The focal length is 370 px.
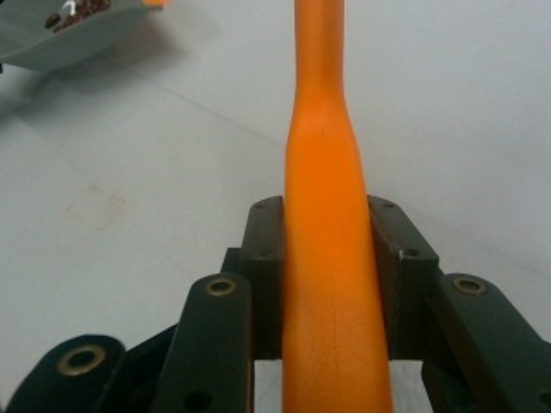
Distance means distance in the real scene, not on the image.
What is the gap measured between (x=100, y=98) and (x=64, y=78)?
0.227 feet

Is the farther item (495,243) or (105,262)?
(105,262)

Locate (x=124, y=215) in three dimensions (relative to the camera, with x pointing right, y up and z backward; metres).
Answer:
(-0.094, -0.006, -0.237)

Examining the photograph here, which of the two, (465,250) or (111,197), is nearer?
(465,250)

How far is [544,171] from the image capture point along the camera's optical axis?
16.7cm

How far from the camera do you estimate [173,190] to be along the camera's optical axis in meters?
0.235

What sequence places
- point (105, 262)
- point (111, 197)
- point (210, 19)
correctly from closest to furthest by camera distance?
point (105, 262), point (111, 197), point (210, 19)

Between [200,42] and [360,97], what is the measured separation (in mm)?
165

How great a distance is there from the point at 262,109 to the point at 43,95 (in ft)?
0.775

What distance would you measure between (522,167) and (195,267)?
169mm

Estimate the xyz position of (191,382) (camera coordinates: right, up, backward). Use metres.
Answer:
(-0.011, -0.024, -0.050)

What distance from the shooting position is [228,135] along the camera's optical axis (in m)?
0.245

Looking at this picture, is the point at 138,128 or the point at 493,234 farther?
the point at 138,128

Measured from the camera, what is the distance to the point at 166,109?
283mm

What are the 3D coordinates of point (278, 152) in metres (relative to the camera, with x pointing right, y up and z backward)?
(0.002, 0.032, -0.222)

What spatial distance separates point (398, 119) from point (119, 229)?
17.9 centimetres

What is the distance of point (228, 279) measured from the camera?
0.243ft

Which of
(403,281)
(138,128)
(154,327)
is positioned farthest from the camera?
(138,128)

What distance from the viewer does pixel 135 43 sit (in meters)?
0.350

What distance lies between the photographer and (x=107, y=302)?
0.678 ft

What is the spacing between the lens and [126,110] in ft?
0.980

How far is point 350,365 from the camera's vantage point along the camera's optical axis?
7.1 centimetres

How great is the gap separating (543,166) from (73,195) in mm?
284
